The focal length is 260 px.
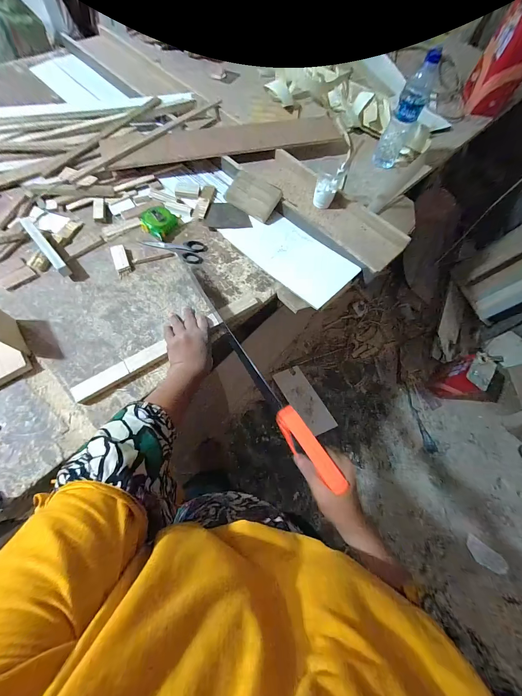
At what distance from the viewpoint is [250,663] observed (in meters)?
0.153

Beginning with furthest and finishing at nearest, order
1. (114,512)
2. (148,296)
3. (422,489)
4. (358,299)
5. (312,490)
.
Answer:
(358,299)
(422,489)
(148,296)
(312,490)
(114,512)

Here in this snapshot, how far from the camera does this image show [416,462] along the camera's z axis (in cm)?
125.1

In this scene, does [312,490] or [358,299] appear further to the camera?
[358,299]

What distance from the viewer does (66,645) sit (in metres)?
0.142

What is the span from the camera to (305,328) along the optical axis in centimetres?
144.8

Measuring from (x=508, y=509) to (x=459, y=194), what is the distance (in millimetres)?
1595

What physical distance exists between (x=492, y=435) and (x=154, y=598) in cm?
171.8

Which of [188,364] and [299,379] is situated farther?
[299,379]

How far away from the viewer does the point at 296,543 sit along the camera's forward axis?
0.309m

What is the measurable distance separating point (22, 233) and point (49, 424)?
1.409ft

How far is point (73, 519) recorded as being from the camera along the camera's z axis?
8.28 inches

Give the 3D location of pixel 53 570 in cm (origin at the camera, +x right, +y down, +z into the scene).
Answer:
(-13.4, 14.4, 17.1)

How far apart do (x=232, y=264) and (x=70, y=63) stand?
98.8 centimetres

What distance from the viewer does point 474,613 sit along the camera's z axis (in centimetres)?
102.8

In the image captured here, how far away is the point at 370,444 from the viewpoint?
1265mm

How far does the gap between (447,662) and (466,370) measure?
4.527 ft

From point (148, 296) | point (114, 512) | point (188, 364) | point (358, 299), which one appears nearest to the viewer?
point (114, 512)

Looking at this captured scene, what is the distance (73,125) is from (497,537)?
213.5 cm

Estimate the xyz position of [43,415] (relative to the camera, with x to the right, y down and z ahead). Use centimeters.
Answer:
(-36.8, 11.5, 44.7)

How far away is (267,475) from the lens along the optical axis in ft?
3.871

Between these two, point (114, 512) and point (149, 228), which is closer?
point (114, 512)

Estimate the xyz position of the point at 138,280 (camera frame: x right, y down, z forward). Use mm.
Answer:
(-264, -146, 567)
